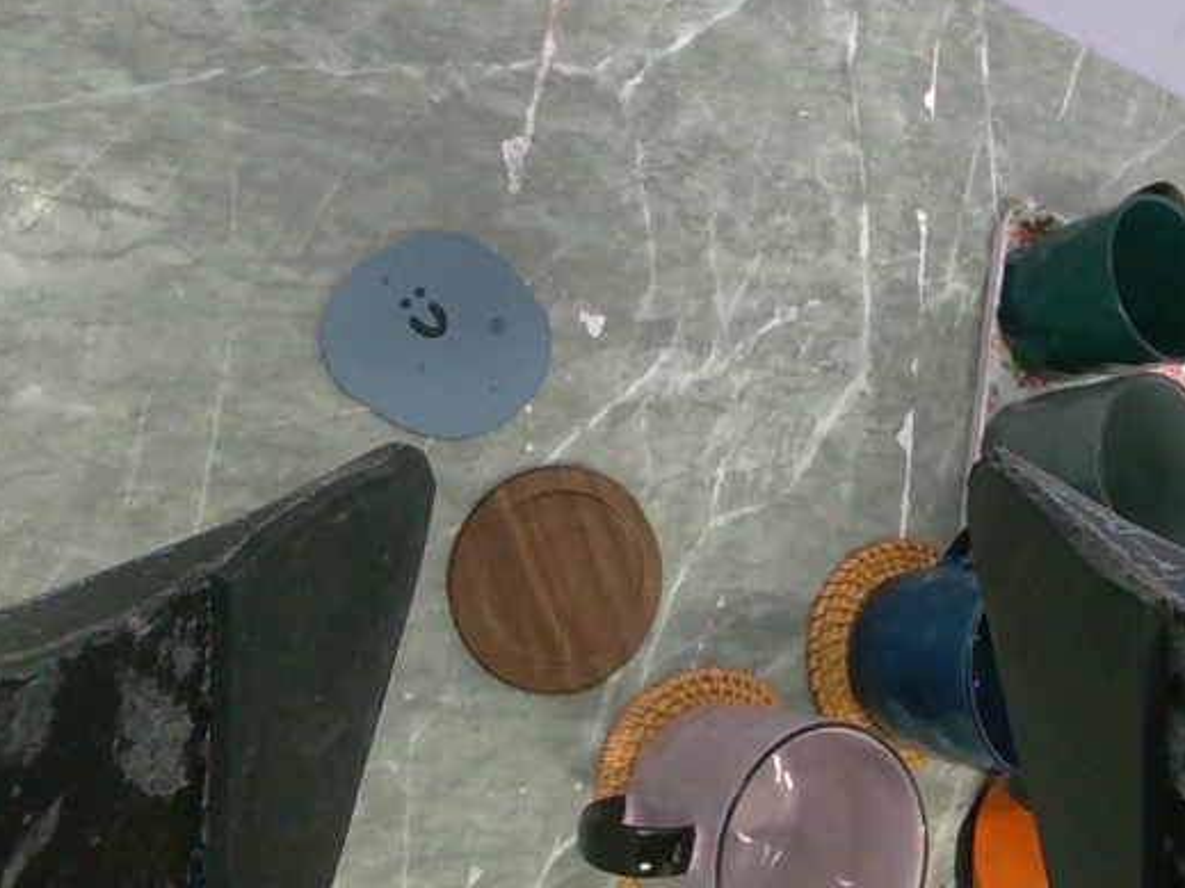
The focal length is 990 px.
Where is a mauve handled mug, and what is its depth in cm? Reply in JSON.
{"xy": [772, 802], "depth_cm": 39.6}
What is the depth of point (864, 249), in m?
0.52
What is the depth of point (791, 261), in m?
0.49
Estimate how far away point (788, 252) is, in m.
0.49
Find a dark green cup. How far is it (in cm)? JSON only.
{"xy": [1108, 300], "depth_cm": 48.0}
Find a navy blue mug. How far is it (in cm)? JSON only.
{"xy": [925, 683], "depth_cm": 40.7}
